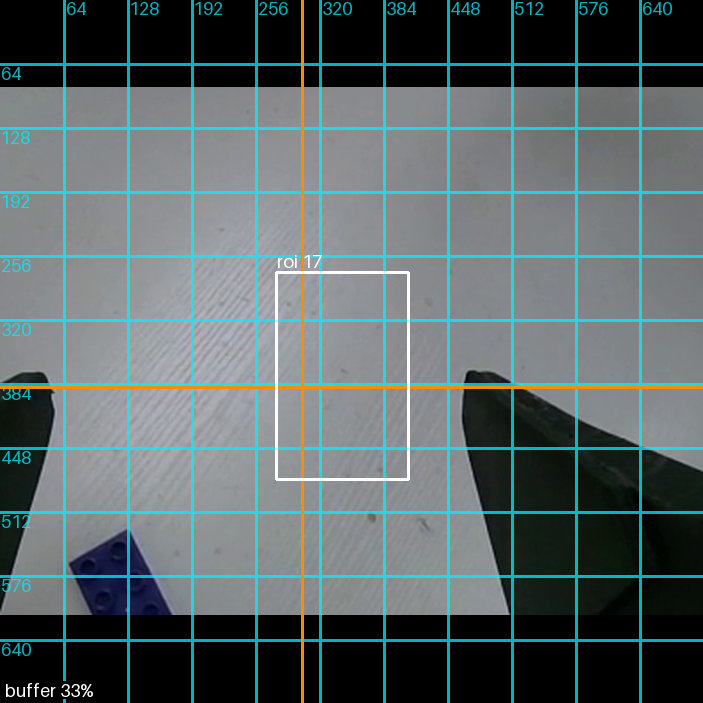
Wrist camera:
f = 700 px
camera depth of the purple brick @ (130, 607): 31.5 cm
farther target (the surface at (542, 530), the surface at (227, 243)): The surface at (227, 243)
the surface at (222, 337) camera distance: 38.4 cm
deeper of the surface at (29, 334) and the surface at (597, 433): The surface at (29, 334)
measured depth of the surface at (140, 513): 34.1 cm
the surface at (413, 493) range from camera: 36.7 cm
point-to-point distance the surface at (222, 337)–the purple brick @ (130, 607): 14.6 cm
